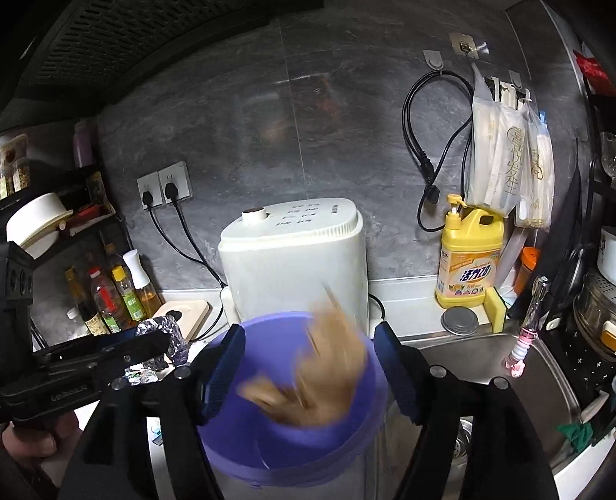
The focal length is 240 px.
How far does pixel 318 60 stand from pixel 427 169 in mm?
301

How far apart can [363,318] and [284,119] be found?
0.387 metres

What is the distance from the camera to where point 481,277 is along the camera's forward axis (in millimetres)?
396

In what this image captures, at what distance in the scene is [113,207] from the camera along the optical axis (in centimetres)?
50.6

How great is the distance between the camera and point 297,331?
275 millimetres

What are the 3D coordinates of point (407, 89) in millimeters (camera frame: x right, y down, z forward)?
(191, -335, 331)

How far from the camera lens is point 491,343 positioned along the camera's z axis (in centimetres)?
34.2

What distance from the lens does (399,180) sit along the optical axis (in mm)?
422

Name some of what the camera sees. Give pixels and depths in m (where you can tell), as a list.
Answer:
- brown paper bag (319,369)
- purple bin (269,454): 0.236 m

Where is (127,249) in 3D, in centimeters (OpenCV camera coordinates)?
(-54.2, -4.5, 56.1)

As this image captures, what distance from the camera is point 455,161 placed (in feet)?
1.241

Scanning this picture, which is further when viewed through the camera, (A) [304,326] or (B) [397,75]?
(B) [397,75]

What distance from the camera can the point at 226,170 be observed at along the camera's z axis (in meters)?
0.455

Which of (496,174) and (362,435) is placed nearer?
(362,435)

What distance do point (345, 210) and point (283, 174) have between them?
0.196 meters

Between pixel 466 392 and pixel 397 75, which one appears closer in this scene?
pixel 466 392

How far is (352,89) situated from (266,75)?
17.2cm

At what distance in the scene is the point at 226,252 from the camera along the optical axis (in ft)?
0.937
